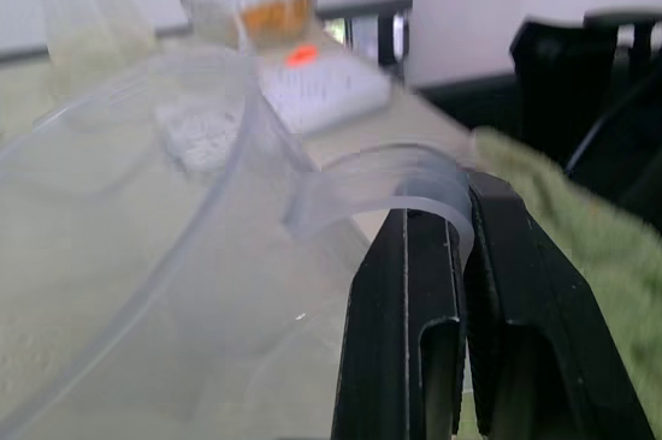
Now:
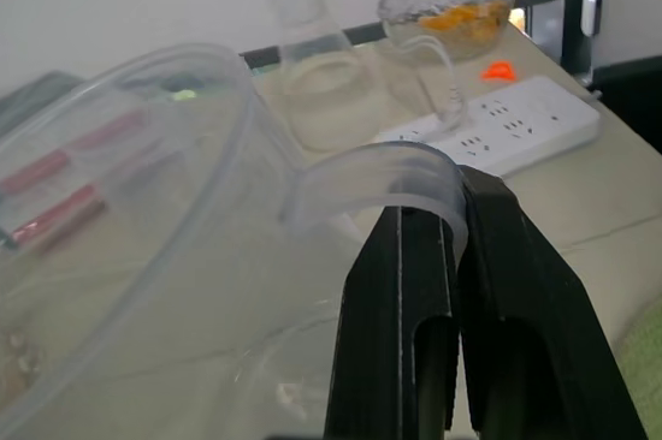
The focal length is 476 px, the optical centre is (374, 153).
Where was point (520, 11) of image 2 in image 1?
[336, 28]
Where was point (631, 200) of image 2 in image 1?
hidden
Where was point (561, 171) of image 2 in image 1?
[356, 132]
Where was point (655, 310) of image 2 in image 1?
hidden
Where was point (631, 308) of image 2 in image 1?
hidden
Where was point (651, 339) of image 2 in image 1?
hidden
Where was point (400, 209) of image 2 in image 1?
on the gripper
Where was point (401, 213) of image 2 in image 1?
on the gripper
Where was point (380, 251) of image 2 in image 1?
on the gripper
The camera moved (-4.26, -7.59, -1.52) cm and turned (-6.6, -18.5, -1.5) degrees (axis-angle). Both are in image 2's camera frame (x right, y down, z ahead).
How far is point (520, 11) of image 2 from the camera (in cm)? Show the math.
Match in image 1: (336, 28)
Lens distortion: small
Without the rotation = (336, 28) rotated by (6.6, 18.5, 1.5) degrees = (498, -37)
Shift in y = -37 − 11 = -48 px
Pixels from centre = -37 − 153 = -190 px
Depth = (focal length × move down − pixels from centre × move ahead) / shift = (476 × (-7.59) − (-190) × (-1.52)) / (-48) = (-3612.84 − 288.8) / (-48) = -3901.64 / (-48) = 81.3 cm
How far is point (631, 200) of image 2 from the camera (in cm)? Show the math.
Match in image 1: hidden, so can't triangulate
Depth ≈ 35.5 cm
